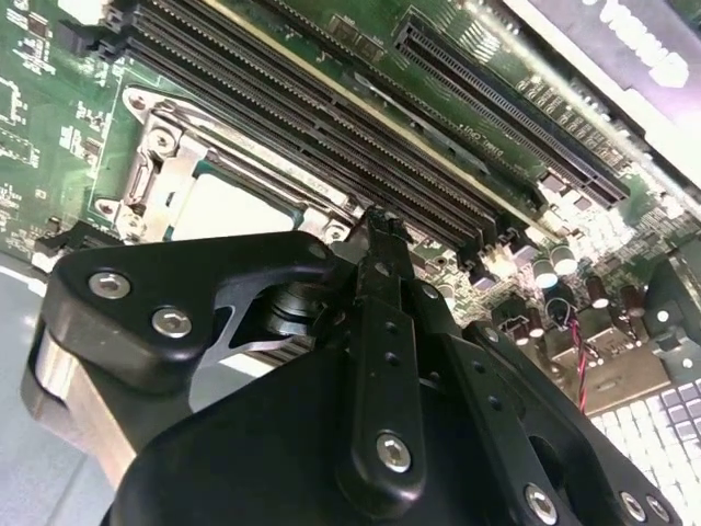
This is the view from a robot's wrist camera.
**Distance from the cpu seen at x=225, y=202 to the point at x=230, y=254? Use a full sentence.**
The cpu seen at x=225, y=202 lies at a distance from the point at x=230, y=254 of about 2.9 in.

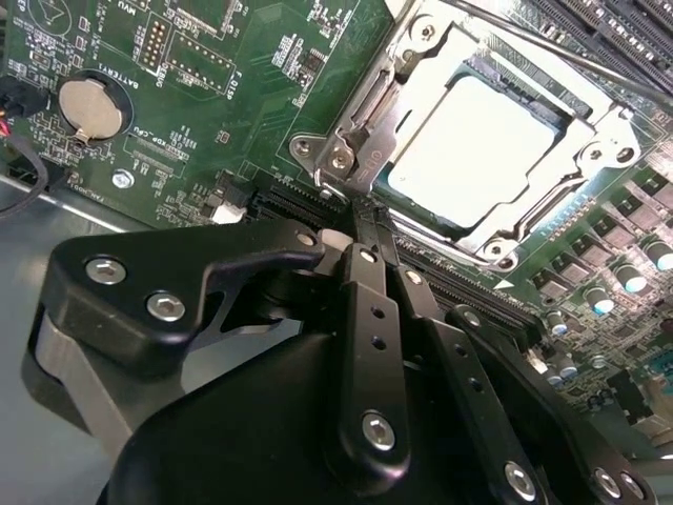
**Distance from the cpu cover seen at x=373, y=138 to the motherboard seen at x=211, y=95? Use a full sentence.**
The cpu cover seen at x=373, y=138 lies at a distance from the motherboard seen at x=211, y=95 of about 2.2 in.

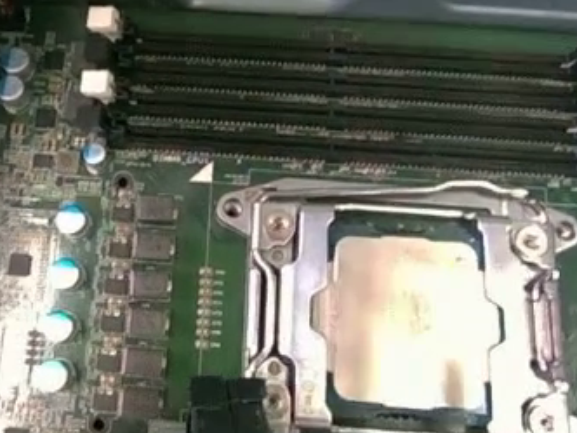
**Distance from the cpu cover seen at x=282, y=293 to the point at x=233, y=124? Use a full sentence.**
The cpu cover seen at x=282, y=293 lies at a distance from the point at x=233, y=124 of about 2.0 in.

